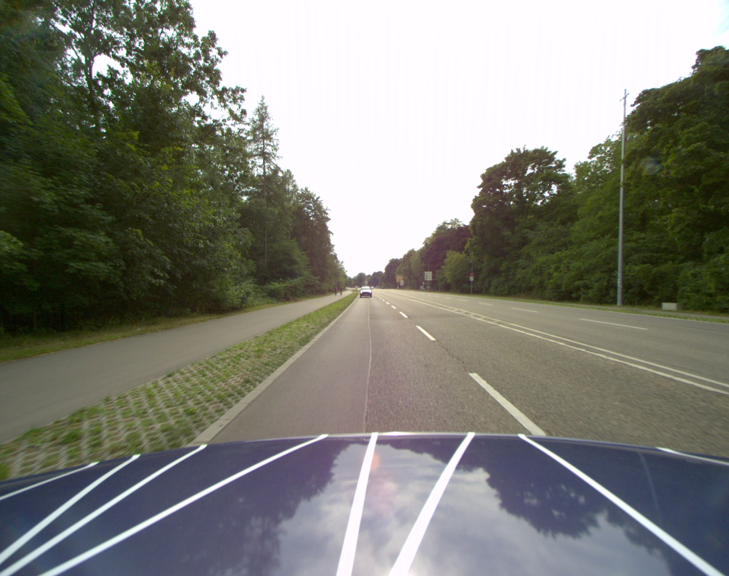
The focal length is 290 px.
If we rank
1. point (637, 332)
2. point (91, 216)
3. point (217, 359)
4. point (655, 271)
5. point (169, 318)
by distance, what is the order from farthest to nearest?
1. point (655, 271)
2. point (169, 318)
3. point (91, 216)
4. point (637, 332)
5. point (217, 359)

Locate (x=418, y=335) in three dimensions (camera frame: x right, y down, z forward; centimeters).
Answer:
(171, 149, 883)

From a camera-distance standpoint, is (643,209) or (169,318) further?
(643,209)

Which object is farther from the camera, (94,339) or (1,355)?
(94,339)

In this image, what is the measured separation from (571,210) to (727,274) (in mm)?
22742

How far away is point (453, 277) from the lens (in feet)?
176

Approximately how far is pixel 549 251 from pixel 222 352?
3124 centimetres

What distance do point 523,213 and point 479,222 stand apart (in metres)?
6.50

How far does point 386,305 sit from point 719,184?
18.8m

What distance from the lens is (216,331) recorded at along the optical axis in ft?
36.8

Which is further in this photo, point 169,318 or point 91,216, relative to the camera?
point 169,318

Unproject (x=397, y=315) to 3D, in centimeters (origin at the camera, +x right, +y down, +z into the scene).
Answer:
(178, 144, 1504)

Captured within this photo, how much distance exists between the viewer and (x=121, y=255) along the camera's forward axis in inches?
397

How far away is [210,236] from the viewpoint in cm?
1593

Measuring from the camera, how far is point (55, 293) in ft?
31.8

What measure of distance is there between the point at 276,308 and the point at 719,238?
83.8 ft

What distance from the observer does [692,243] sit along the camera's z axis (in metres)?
14.4

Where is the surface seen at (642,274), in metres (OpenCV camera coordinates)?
(17.02, -0.82, 16.73)

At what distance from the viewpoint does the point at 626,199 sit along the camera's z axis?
21641 millimetres

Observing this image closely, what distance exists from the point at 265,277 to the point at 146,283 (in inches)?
1005

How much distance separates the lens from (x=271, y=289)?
26.7m

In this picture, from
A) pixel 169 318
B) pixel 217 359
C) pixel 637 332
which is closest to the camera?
pixel 217 359

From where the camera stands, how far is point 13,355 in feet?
23.8
